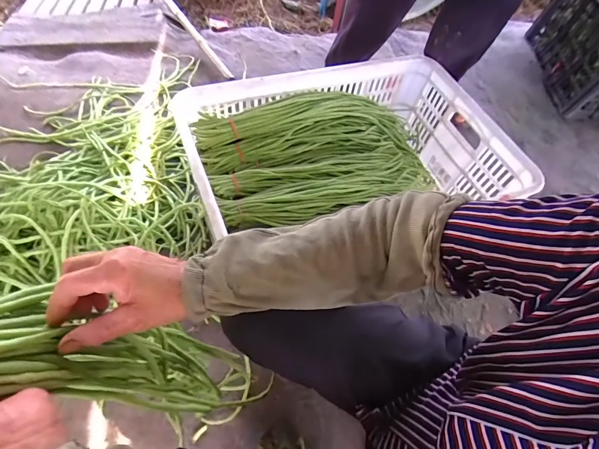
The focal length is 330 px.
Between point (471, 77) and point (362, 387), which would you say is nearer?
point (362, 387)

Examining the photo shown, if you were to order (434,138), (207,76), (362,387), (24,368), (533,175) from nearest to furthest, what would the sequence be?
1. (24,368)
2. (362,387)
3. (533,175)
4. (434,138)
5. (207,76)

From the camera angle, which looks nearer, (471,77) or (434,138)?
(434,138)

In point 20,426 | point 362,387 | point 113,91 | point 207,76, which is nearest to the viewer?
point 20,426

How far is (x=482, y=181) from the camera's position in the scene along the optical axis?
740 millimetres

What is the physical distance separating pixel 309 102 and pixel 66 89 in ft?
2.699

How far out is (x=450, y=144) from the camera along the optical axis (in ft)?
2.594

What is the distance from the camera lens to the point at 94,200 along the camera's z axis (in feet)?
2.345

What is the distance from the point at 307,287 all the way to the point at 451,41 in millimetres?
985

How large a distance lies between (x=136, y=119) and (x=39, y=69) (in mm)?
461

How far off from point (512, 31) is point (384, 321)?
7.319 ft

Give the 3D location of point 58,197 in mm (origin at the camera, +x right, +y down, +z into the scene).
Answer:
(-524, -59, 715)

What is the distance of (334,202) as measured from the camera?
65.6 cm

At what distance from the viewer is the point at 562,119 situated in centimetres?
123.1

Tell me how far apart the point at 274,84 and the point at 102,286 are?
1.878 feet

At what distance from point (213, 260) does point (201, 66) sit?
1154mm

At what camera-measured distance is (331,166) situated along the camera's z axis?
0.693m

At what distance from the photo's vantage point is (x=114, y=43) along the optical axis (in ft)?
4.168

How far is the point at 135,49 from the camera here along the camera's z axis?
4.108ft

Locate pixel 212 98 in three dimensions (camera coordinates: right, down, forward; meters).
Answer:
(-0.177, -0.256, 0.671)

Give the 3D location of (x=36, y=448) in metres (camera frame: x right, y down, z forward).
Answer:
(-0.159, 0.135, 0.198)

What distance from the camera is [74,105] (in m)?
0.993

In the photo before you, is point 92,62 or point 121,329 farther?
point 92,62
